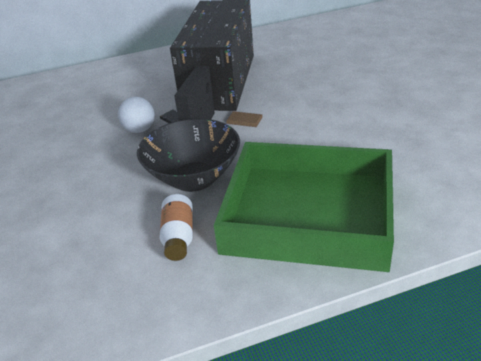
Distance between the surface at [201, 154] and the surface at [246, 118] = 0.144 m
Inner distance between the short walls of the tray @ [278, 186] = 0.209 m
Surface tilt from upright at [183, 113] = 0 deg
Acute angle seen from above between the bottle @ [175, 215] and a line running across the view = 86 deg
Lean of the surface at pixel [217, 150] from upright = 38 deg
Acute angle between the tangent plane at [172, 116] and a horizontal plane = 0 deg
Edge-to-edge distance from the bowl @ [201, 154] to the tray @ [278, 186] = 0.005 m
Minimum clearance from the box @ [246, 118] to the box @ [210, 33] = 0.013 m
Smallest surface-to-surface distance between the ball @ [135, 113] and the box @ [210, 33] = 0.063 m
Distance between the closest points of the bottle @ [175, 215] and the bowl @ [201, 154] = 0.021 m
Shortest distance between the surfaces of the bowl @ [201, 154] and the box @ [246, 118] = 0.105 m
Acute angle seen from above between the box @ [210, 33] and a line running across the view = 81 deg
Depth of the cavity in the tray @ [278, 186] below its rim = 0.046 m
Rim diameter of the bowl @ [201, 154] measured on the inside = 0.155 m
